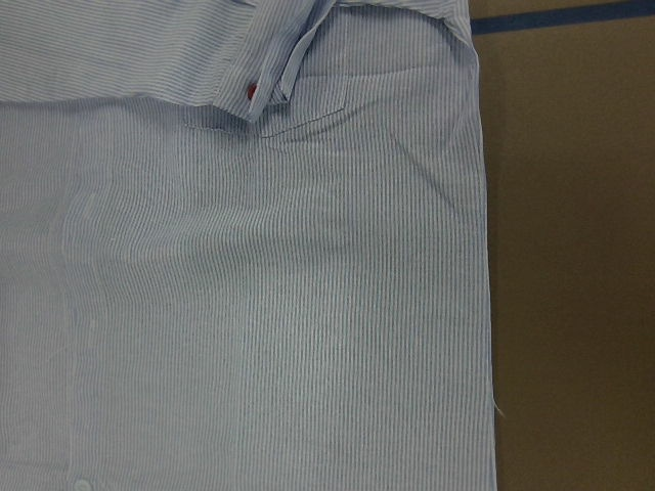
Distance of the spot at pixel (174, 317) from the lens? Judging by eye, the spot at pixel (174, 317) is 31.8 centimeters from the camera.
Distance of the spot at pixel (186, 209) from the lens? Judging by eye, the spot at pixel (186, 209) is 31.8 centimeters from the camera.
Distance of the spot at pixel (387, 49) from the lens? Judging by eye, the spot at pixel (387, 49) is 28.8 centimeters from the camera.
Distance of the spot at pixel (91, 109) from the lens? Judging by eye, the spot at pixel (91, 109) is 33.9 centimeters from the camera.
Distance of the spot at pixel (134, 266) from the lens? Judging by eye, the spot at pixel (134, 266) is 32.5 centimeters from the camera.
Distance of the spot at pixel (238, 418) from the lens? Judging by eye, the spot at pixel (238, 418) is 30.5 centimeters from the camera.
Camera-to-spot at pixel (310, 204) range? In camera coordinates, the spot at pixel (310, 204) has a depth of 29.8 centimeters.
